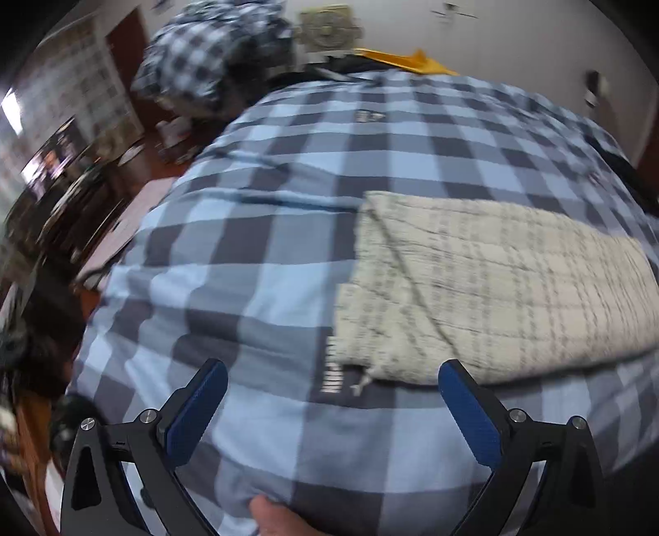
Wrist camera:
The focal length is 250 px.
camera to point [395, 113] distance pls about 18.3 inches
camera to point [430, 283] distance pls about 8.1 inches
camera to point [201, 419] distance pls about 2.9 inches
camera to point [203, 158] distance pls about 17.9 inches
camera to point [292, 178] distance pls about 13.5 inches
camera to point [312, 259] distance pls about 10.7 inches
